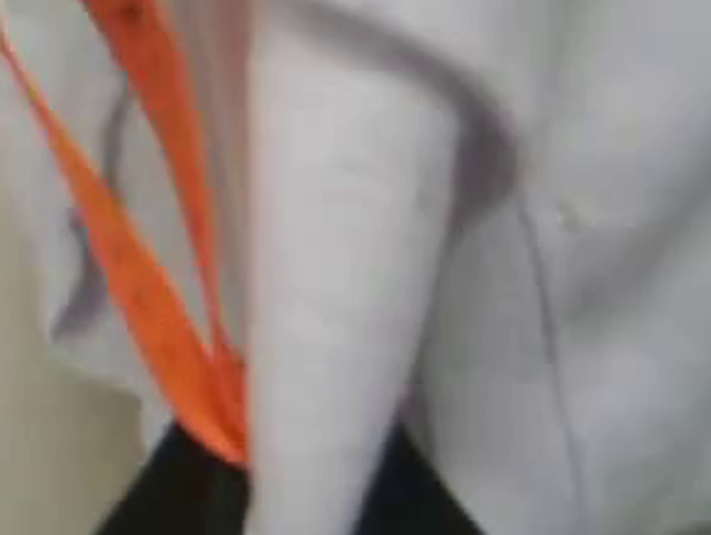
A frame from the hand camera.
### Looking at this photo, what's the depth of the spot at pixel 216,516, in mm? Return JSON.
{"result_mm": 89}

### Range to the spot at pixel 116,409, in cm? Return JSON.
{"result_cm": 26.5}

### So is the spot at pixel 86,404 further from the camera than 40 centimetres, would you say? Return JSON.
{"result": false}

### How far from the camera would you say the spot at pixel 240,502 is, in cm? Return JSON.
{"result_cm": 9.1}

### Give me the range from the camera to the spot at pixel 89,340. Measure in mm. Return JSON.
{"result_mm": 256}

